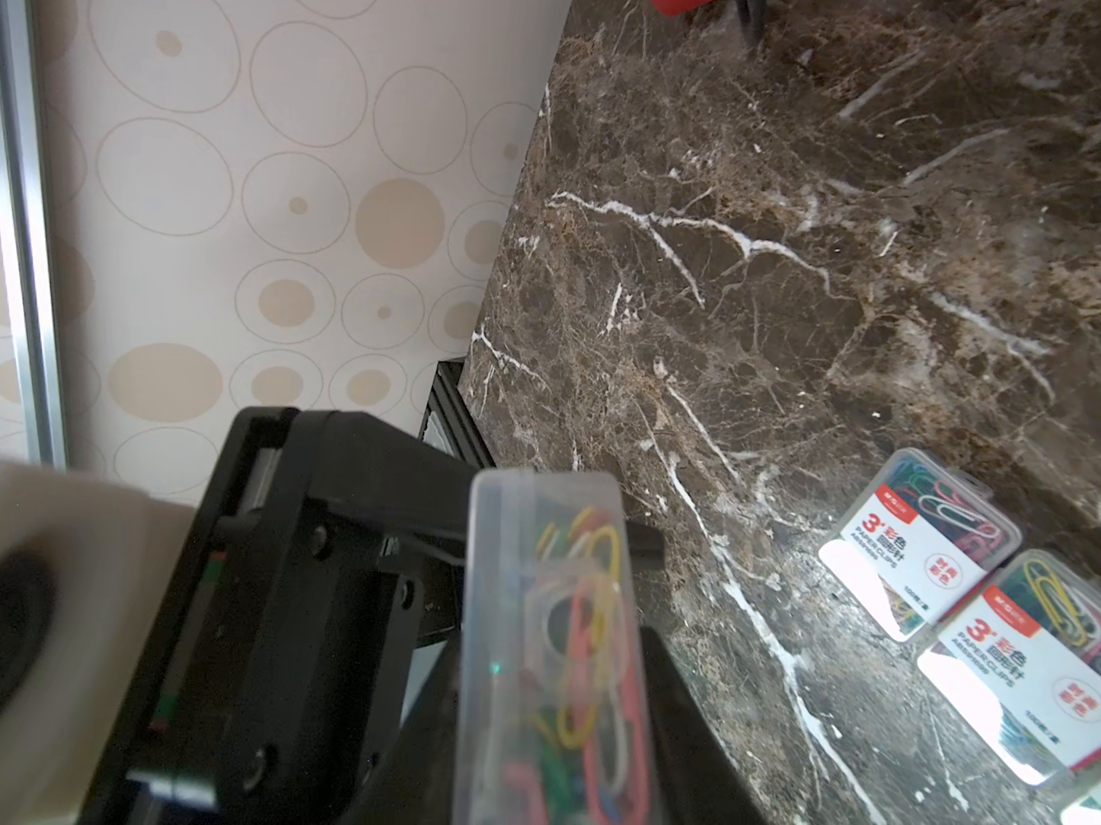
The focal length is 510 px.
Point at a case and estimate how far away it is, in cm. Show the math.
Position in the image: (553, 663)
Edges: (461, 647), (641, 647)
Apparent size = 641 - 461 = 180 px
Physical size ≈ 2.5 cm
Depth = focal length · physical size / apparent size = 510 · 2.5 / 180 = 7.1 cm
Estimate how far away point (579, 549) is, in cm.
7.7
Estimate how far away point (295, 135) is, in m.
0.51
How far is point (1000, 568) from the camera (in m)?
0.20
